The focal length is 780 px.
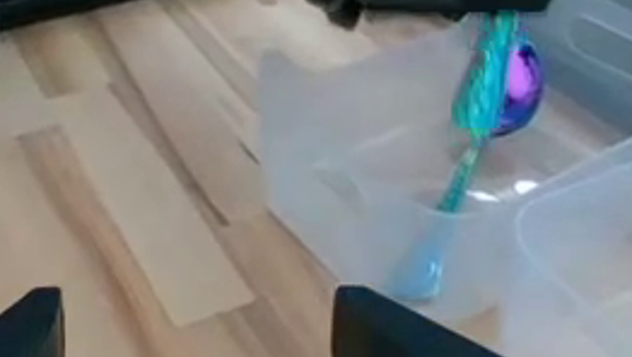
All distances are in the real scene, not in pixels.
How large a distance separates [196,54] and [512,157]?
21.0cm

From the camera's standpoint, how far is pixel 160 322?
35.1 centimetres

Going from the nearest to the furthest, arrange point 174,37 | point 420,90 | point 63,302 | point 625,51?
point 63,302
point 625,51
point 420,90
point 174,37

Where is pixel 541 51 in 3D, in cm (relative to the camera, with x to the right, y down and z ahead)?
(12.9, -7.5, 50.4)

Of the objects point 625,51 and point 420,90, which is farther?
point 420,90

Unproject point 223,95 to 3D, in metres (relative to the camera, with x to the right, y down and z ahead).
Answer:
(-0.060, -0.053, 0.499)

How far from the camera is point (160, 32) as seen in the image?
553mm

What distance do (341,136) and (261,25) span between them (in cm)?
14.8

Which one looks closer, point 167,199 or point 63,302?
point 63,302

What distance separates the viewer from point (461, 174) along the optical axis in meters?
0.429

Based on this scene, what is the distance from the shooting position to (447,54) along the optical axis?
0.489 meters

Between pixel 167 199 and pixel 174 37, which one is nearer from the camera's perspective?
pixel 167 199

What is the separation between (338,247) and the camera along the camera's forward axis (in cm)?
37.0

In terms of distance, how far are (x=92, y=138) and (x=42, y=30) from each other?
0.142m

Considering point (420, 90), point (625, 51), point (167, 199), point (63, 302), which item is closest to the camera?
point (63, 302)

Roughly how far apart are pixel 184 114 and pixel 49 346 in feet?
1.322

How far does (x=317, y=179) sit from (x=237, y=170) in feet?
0.290

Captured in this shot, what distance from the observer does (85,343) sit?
33.7cm

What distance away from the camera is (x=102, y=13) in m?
0.569

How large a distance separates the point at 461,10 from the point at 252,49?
0.216m

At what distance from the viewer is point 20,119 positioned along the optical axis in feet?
1.510

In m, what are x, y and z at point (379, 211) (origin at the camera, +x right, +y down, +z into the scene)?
(0.024, 0.013, 0.328)

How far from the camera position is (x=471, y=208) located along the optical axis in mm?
436
